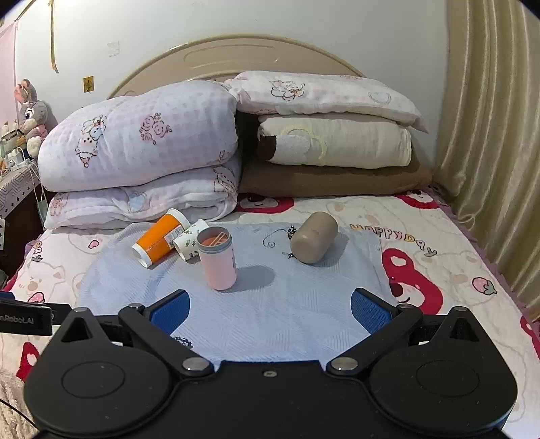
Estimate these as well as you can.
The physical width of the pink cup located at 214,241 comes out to 5.8 cm.
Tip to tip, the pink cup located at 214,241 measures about 12.0 cm.
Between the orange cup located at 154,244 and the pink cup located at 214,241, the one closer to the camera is the pink cup.
